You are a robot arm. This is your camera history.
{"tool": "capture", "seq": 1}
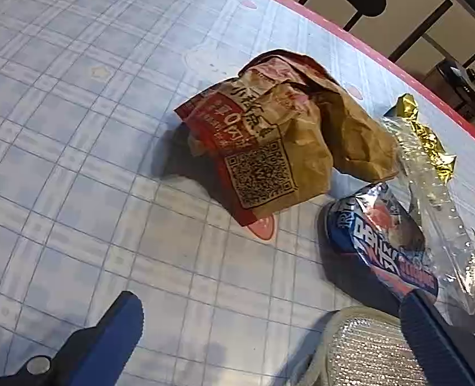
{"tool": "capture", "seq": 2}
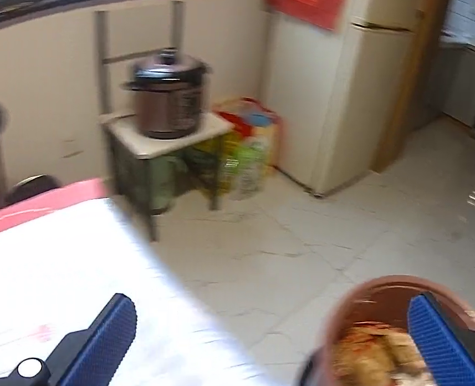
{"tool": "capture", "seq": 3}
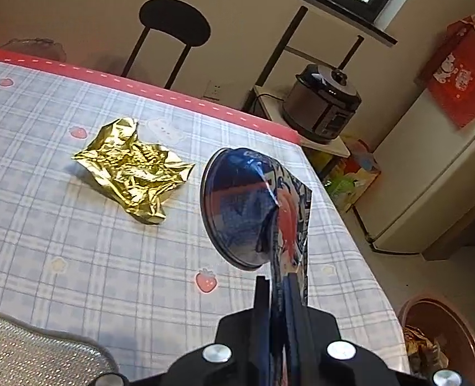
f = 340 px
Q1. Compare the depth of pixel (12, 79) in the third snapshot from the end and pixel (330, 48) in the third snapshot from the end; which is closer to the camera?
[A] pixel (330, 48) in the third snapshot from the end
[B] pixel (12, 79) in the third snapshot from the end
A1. B

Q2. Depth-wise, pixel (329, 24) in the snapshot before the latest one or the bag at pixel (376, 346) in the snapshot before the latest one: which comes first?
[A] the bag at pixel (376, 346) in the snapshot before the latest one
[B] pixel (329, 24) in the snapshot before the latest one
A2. A

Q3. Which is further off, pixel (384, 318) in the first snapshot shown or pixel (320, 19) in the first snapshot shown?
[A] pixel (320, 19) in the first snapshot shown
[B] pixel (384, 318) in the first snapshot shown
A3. A

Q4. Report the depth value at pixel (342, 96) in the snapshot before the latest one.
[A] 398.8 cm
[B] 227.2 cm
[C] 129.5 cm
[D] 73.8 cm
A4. C

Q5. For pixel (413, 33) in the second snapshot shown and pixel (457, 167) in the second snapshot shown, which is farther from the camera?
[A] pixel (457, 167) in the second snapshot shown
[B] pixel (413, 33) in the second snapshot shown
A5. A

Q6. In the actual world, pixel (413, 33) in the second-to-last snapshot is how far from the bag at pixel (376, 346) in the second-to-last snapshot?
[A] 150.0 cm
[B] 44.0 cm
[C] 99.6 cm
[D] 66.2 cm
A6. A

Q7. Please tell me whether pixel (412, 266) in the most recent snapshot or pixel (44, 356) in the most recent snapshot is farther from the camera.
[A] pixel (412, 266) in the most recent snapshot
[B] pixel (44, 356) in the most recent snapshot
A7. A

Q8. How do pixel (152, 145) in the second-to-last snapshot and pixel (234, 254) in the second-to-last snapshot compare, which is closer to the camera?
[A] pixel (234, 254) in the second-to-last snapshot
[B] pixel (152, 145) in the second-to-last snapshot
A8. B

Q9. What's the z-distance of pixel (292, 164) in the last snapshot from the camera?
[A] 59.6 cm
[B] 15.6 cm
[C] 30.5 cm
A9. A

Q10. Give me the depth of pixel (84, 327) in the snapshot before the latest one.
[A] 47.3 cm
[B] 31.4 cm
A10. B

